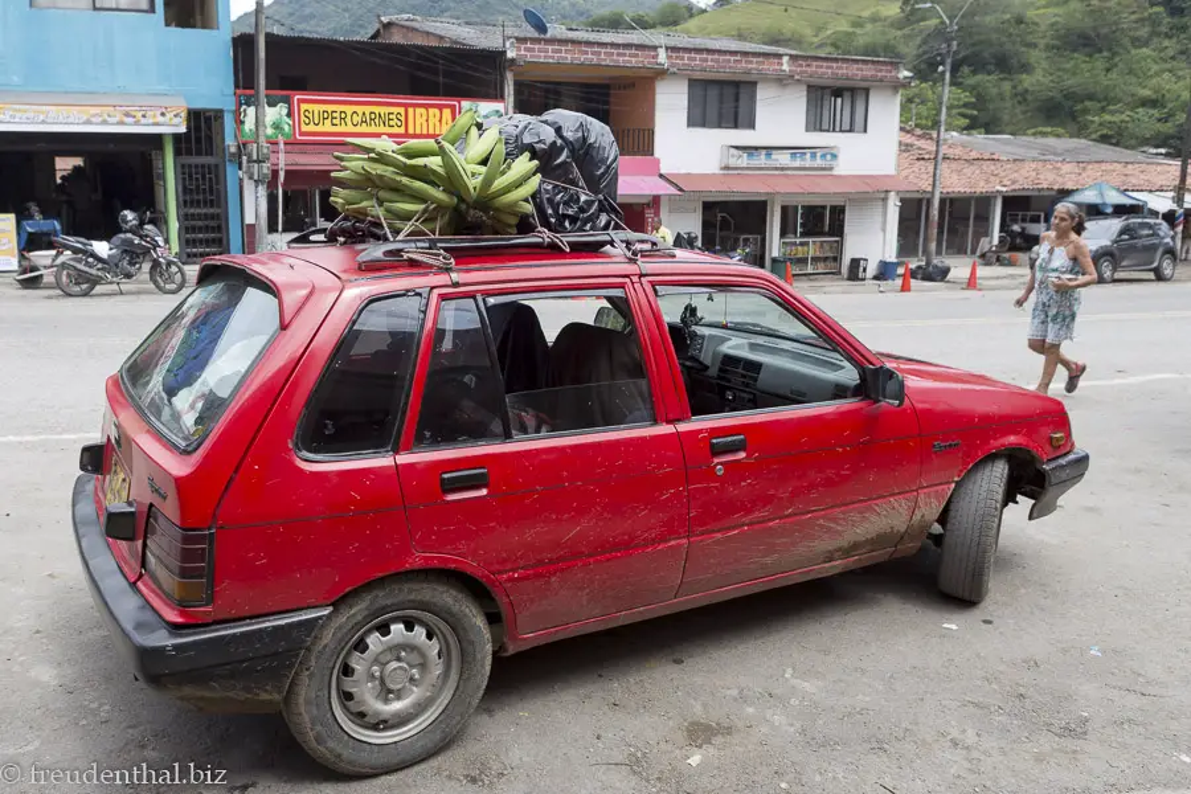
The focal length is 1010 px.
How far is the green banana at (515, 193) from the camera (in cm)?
361.3
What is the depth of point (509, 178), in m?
3.64
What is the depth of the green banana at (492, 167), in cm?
356.8
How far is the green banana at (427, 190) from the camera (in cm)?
361.3
